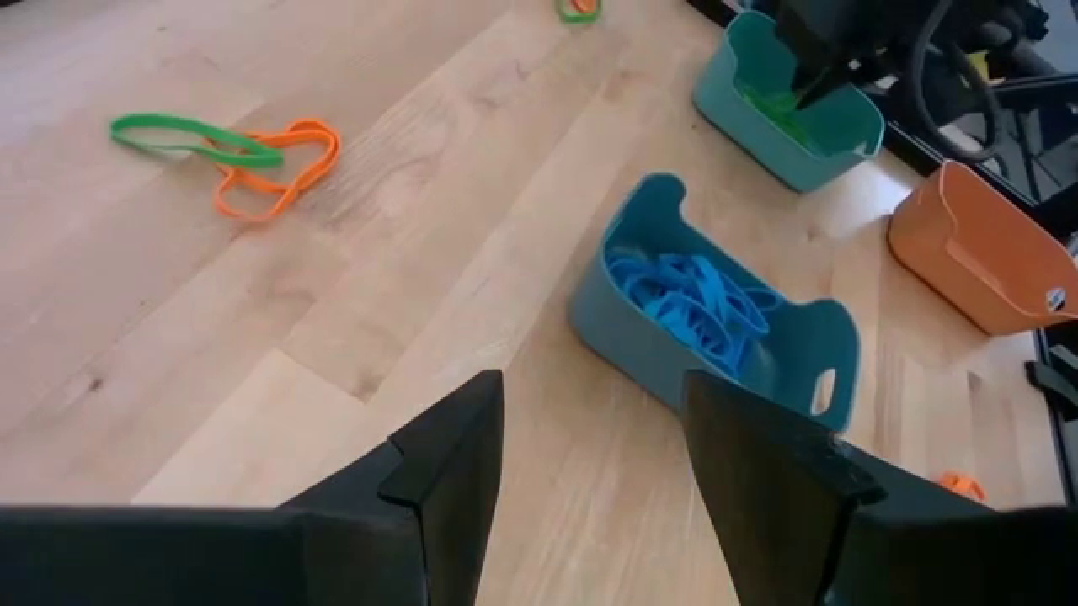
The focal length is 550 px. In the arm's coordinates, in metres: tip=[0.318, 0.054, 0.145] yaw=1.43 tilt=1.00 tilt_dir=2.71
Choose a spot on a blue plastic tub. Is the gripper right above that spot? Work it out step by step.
Blue plastic tub: pixel (811, 345)
Going straight down, the gripper lands at: (421, 542)
Error right in the picture ≈ 0.211 m
Error up in the picture ≈ 0.118 m
Picture right, in the arm's axes = (cos(yaw), sin(yaw)) = (cos(1.43), sin(1.43)) = (0.140, 0.990)
Picture up, in the arm's axes = (-sin(yaw), cos(yaw)) = (-0.990, 0.140)
Move = error right * picture right + error up * picture up = 0.211 * (0.140, 0.990) + 0.118 * (-0.990, 0.140) = (-0.087, 0.225) m
Target = tip + move = (0.318, 0.054) + (-0.087, 0.225) = (0.231, 0.279) m
Distance to move = sqrt((-0.087)^2 + 0.225^2) = 0.241 m
Lined up (within 0.02 m)? 0.241 >= 0.02, so no
